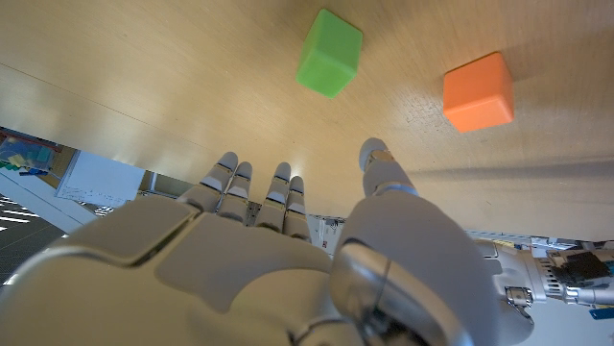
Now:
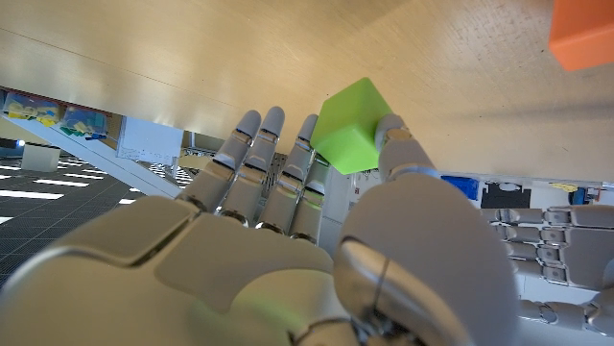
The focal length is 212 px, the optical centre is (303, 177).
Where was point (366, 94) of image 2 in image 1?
moved
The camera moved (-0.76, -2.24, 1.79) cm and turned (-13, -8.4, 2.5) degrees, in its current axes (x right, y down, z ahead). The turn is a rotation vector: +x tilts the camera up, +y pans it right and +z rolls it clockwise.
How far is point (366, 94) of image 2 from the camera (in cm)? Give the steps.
Same point in image 1: it moved, so can't triangulate
Depth by eye: about 14.8 cm
